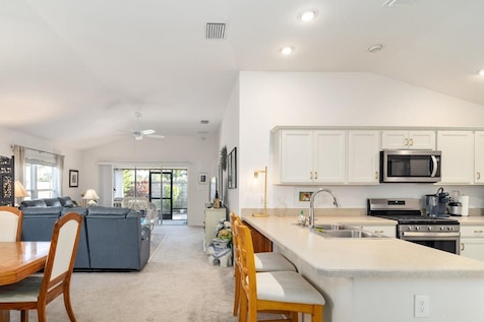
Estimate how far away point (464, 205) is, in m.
3.79
